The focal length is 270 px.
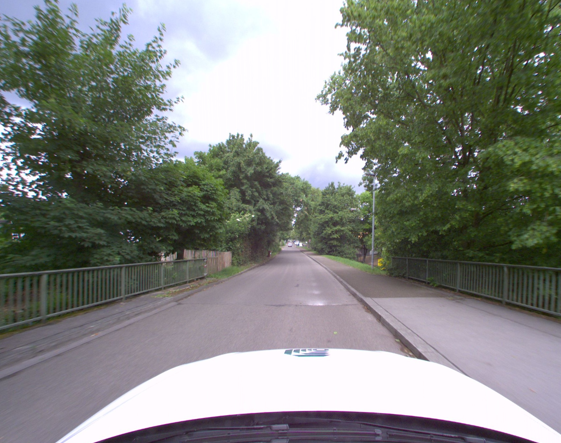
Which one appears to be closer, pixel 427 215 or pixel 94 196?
pixel 427 215

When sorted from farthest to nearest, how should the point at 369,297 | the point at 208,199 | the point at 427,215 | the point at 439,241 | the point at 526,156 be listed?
1. the point at 208,199
2. the point at 439,241
3. the point at 427,215
4. the point at 369,297
5. the point at 526,156

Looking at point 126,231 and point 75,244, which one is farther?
point 126,231

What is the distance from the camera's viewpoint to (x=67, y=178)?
8888 millimetres

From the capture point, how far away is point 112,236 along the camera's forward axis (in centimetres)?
948

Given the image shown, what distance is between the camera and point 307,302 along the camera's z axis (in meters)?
7.49

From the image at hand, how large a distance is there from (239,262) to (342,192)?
2960 cm

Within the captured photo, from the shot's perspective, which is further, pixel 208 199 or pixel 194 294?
pixel 208 199

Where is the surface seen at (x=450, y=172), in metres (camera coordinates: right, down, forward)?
(5.29, -1.48, 8.17)

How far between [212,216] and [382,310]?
415 inches

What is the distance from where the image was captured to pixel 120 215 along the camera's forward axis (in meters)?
9.79

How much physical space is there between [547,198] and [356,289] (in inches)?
212

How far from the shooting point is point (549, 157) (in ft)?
17.3

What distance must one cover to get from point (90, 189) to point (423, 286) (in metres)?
13.6

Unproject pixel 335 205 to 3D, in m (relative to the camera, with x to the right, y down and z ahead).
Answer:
(8.80, -2.39, 42.86)

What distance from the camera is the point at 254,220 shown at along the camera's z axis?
21.8 meters

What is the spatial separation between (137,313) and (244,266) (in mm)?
15145

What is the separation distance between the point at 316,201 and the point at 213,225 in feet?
177

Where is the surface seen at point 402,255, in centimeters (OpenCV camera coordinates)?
(624, 170, 1337)

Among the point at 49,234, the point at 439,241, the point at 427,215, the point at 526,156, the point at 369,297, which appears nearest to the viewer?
the point at 526,156

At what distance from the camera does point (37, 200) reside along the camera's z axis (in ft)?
29.7

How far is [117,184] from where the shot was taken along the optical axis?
10328mm

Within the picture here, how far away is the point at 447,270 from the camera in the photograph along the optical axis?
8.85 metres
